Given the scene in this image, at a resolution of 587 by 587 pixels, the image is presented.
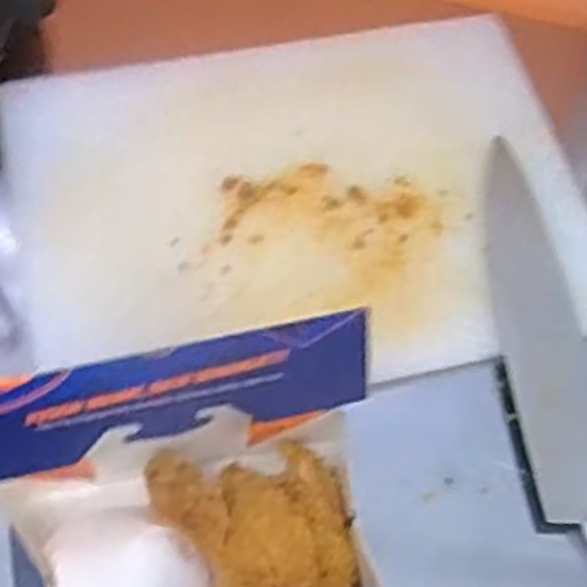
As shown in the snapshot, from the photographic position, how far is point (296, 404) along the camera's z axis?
0.399 metres

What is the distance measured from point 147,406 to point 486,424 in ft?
0.736

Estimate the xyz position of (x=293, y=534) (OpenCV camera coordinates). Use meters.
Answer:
(0.000, 0.115, 0.454)

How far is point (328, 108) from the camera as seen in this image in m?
0.627

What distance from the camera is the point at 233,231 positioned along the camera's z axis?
57.5cm

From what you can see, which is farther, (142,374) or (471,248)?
(471,248)

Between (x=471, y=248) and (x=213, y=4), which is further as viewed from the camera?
(x=213, y=4)

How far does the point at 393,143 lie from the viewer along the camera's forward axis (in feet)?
2.015

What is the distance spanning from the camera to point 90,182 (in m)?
0.585

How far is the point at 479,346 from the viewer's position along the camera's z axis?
21.52 inches

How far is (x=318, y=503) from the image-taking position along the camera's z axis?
479 mm

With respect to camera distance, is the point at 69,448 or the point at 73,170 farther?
the point at 73,170

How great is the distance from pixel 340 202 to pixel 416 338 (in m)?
0.101

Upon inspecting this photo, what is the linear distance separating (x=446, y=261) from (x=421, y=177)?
0.063m

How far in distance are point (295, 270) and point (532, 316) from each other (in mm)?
144

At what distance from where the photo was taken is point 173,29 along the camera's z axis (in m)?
0.750

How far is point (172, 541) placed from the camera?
449mm

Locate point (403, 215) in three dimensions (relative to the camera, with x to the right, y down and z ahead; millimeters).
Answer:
(68, -48, 587)

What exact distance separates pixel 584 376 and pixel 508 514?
9.7 centimetres

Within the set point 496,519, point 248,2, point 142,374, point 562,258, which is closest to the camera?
point 142,374

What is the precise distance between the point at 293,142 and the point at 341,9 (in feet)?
0.580

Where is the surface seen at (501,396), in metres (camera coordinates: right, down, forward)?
(0.119, 0.059, 0.544)

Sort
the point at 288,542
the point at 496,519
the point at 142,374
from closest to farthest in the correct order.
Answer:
the point at 142,374 → the point at 288,542 → the point at 496,519
